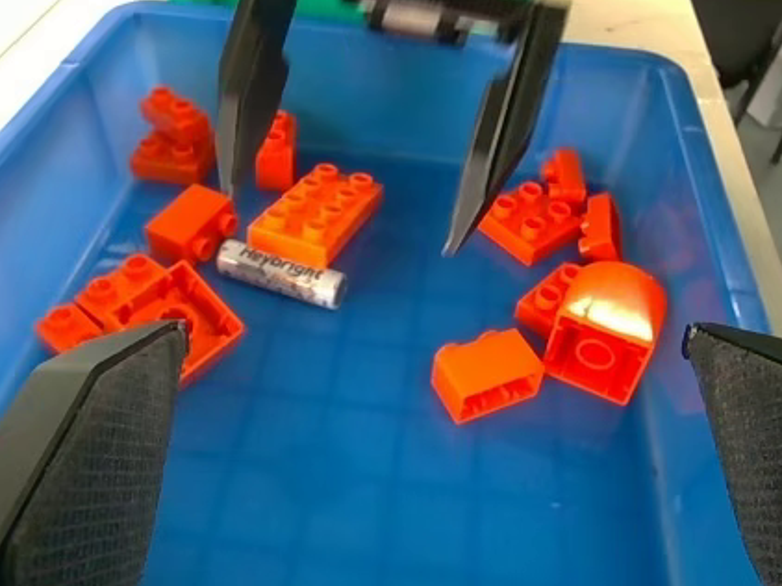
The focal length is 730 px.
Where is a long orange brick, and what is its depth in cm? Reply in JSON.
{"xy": [317, 212], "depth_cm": 26.6}
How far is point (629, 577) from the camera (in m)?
0.19
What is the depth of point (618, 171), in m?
0.30
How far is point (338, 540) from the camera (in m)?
0.20
